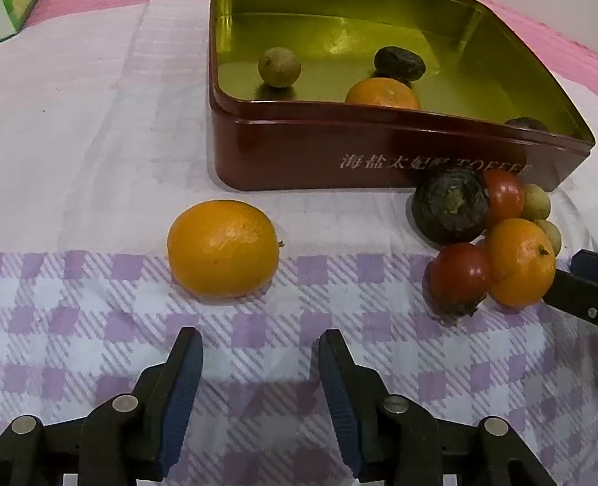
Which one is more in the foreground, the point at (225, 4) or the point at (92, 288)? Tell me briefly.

Closer: the point at (92, 288)

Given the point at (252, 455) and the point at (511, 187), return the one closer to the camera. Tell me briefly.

The point at (252, 455) is nearer.

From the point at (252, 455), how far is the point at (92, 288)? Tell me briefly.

About 9.3 centimeters.

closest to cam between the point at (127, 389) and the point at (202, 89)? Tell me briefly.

It looks like the point at (127, 389) is nearer.

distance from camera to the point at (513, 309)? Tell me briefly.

About 15.0 centimeters.

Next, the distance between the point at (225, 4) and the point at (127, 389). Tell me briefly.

Around 25.8 centimeters.

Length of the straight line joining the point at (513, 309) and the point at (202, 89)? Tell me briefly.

That's roughly 20.8 centimeters.

